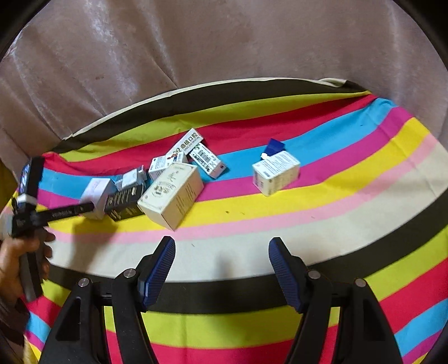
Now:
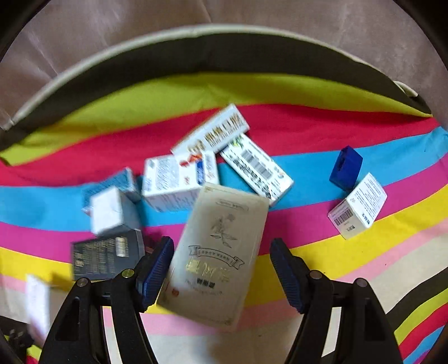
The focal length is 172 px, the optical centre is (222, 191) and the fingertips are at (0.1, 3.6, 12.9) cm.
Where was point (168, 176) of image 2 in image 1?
[160, 163]
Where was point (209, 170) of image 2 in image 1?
[178, 159]
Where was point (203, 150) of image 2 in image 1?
[179, 152]
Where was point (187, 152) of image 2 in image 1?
[171, 153]
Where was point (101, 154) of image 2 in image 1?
[130, 157]
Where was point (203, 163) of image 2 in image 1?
[177, 157]
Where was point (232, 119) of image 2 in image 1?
[193, 135]
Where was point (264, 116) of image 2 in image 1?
[211, 131]
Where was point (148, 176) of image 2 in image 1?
[152, 164]
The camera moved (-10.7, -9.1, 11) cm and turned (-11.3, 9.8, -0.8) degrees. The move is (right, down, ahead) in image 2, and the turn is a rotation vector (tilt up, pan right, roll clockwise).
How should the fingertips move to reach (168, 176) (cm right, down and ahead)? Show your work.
Match in image 1: (160, 163)
Lens distortion: small
With the camera's turn undone = (160, 163) rotated by (11.3, -9.8, 0.8) degrees = (120, 121)
Disparity in y = 121 - 176 = -55 px
Pixels from centre = 121 - 191 = -70 px
Depth = (focal length · move down - pixels from centre · move ahead) / disparity = (172 · (-9.1) - (-70) · 11) / (-55) = (-1565.2 - (-770)) / (-55) = -795.2 / (-55) = 14.5 cm
Right of the camera ≈ -4.7 cm
Down from the camera ≈ -1.4 cm
From the fingertips = (right, down, depth) - fingertips = (-4.7, -1.4, 14.5) - (0.1, 3.6, 12.9) = (-4.8, -5.0, 1.6) cm
Between the fingers? no
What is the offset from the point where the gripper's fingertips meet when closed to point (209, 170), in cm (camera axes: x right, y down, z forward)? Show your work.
Match in image 1: (178, 159)
Lens distortion: small
With the camera's turn undone = (178, 159) rotated by (11.3, -9.8, 0.8) degrees = (142, 118)
Disparity in x = 142 - 209 = -67 px
Pixels from centre = 142 - 222 = -80 px
Depth = (focal length · move right - pixels from centre · move ahead) / disparity = (172 · (-10.7) - (-80) · 11) / (-67) = (-1840.4 - (-880)) / (-67) = -960.4 / (-67) = 14.3 cm
Right of the camera = (x - centre x) · depth / focal length = (209 - 222) · 14.3 / 172 = -1.1 cm
Down from the camera = (y - centre y) · depth / focal length = (170 - 191) · 14.3 / 172 = -1.7 cm
From the fingertips = (right, down, depth) - fingertips = (-1.1, -1.7, 14.3) - (0.1, 3.6, 12.9) = (-1.2, -5.3, 1.4) cm
Between the fingers? no
